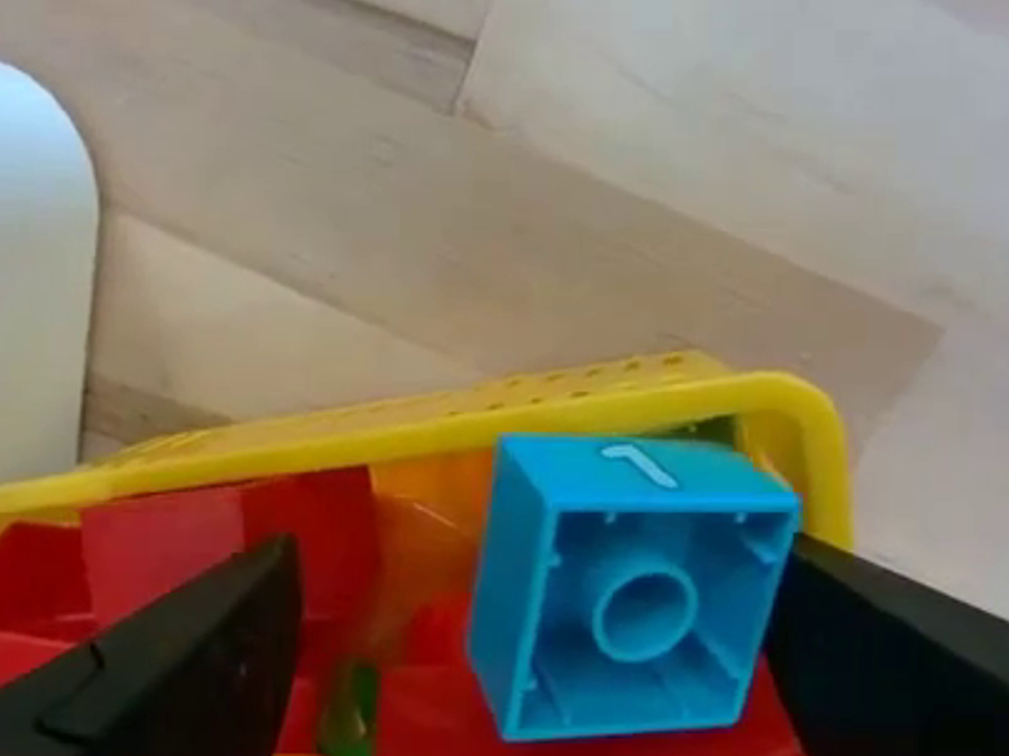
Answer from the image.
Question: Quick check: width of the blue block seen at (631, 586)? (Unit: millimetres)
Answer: 36

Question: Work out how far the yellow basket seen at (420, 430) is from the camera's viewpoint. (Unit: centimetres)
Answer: 11.1

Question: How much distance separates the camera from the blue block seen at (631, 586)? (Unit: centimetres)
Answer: 9.9

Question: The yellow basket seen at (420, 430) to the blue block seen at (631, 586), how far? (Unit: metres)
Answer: 0.034

